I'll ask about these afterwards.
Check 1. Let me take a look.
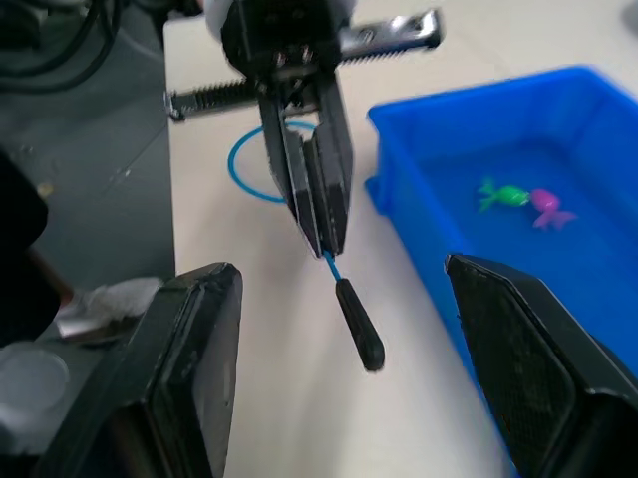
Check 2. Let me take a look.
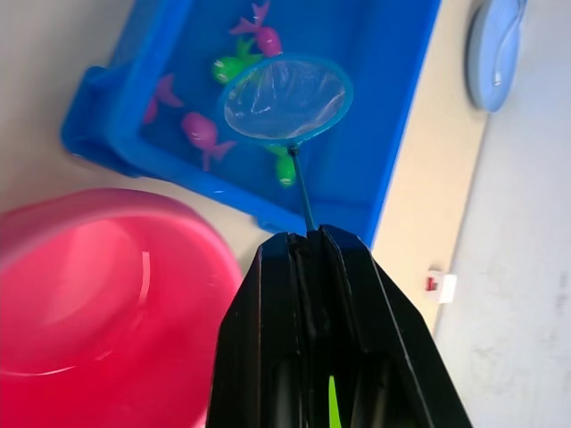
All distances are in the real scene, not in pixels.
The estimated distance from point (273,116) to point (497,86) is 541 mm.
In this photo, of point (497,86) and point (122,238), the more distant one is point (497,86).
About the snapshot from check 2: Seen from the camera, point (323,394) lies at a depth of 62 mm.
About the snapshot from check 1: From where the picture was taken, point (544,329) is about 62 mm away.
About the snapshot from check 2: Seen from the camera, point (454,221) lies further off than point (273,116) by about 403 mm.
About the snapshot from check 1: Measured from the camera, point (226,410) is 75 mm away.
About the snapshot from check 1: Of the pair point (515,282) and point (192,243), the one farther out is point (192,243).
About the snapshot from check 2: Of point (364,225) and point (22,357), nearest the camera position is point (22,357).
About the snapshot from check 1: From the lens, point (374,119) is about 275 mm away.
